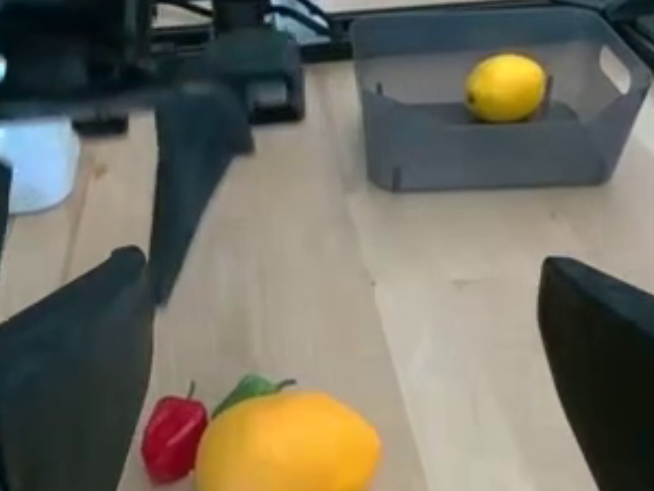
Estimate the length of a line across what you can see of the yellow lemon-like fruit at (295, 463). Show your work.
Real size ≈ 7.9 cm
Opposite edges: (194, 480), (379, 450)
Size in pixels = √((379 - 194)² + (480 - 450)²) = 187 px
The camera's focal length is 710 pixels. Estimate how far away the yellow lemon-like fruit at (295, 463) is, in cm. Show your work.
Depth = focal length × real size / size in pixels = 710 × 7.9 / 187 = 30.0 cm
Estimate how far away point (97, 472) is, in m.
0.080
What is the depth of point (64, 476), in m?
0.071
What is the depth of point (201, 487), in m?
0.288
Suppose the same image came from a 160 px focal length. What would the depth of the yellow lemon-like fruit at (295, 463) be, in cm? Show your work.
Depth = focal length × real size / size in pixels = 160 × 7.9 / 187 = 6.8 cm
